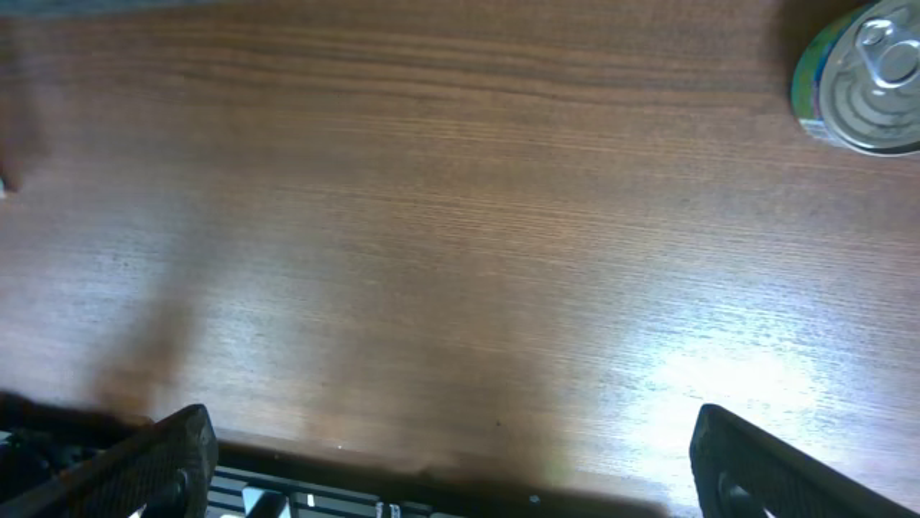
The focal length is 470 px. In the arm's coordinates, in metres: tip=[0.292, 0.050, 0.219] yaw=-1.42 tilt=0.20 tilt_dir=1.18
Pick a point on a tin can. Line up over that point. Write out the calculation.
Tin can: pixel (857, 71)
Where the gripper would land: (517, 201)
Gap right in the image ≈ 0.163 m
Gap up in the image ≈ 0.078 m
Image right, in the arm's axes = (cos(yaw), sin(yaw)) = (cos(-1.42), sin(-1.42)) = (0.150, -0.989)
Image up, in the arm's axes = (-sin(yaw), cos(yaw)) = (0.989, 0.150)
Move = gap right × image right + gap up × image up = 0.163 × (0.150, -0.989) + 0.078 × (0.989, 0.150) = (0.102, -0.150) m
Target = tip + move = (0.292, 0.050) + (0.102, -0.150) = (0.394, -0.100) m
Length of the move = √(0.102² + (-0.150)²) = 0.181 m
Lined up before moving (within 0.02 m)? 0.181 ≥ 0.02, so no
